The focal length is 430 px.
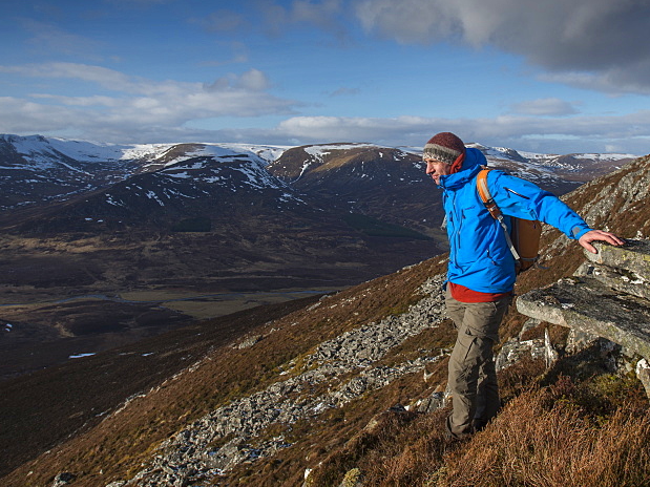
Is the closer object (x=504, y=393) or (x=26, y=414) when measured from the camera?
(x=504, y=393)

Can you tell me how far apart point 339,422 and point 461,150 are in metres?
17.0

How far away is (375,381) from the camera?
928 inches

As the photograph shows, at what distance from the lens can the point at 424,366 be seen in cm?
2239

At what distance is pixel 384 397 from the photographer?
791 inches

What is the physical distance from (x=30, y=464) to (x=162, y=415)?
12325mm

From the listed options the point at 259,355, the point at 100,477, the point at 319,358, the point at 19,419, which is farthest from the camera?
the point at 19,419

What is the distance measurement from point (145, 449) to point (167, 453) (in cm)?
289

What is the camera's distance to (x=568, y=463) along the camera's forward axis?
439 centimetres

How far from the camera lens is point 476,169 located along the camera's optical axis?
618 cm

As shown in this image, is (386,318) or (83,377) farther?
(83,377)

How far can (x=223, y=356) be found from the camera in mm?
41828

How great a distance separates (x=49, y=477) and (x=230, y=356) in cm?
1419

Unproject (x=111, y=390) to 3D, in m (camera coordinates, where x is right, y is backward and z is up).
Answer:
(-22.26, -50.28, -15.57)

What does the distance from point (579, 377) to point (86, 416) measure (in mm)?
48088

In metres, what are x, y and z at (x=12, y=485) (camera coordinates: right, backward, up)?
(-20.15, -32.11, -15.73)

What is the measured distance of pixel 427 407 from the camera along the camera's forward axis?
33.6 ft

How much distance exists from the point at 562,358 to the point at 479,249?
12.3 feet

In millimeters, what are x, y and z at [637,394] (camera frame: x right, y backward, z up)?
(4593, -5918, -2199)

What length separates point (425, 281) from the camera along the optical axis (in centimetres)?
3918

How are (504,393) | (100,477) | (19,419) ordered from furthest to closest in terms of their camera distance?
1. (19,419)
2. (100,477)
3. (504,393)

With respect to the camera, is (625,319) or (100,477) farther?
(100,477)

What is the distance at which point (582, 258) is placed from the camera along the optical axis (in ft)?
90.3
